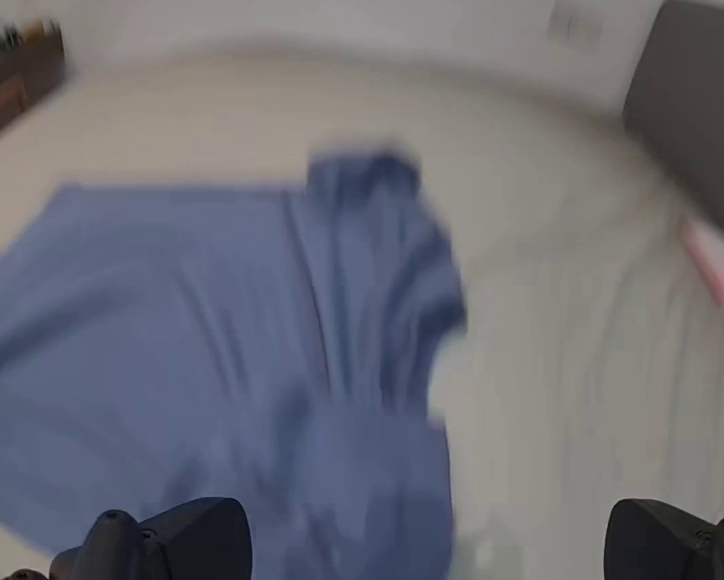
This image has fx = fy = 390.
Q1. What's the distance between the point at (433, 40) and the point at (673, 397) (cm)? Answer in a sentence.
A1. The segment joining the point at (433, 40) and the point at (673, 397) has a length of 120.9 cm.

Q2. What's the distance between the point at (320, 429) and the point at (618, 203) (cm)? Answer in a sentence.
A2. The segment joining the point at (320, 429) and the point at (618, 203) has a length of 66.9 cm.

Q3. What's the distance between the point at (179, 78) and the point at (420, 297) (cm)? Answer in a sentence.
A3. The segment joining the point at (179, 78) and the point at (420, 297) has a length of 105.9 cm.

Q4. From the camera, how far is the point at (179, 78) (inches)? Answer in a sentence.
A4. Relative to the camera, the point at (179, 78) sits at a depth of 38.4 in.

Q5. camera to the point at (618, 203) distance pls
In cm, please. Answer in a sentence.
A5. Looking through the camera, the point at (618, 203) is about 61.2 cm away.

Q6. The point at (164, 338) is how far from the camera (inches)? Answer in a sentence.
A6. Seen from the camera, the point at (164, 338) lies at a depth of 13.9 in.

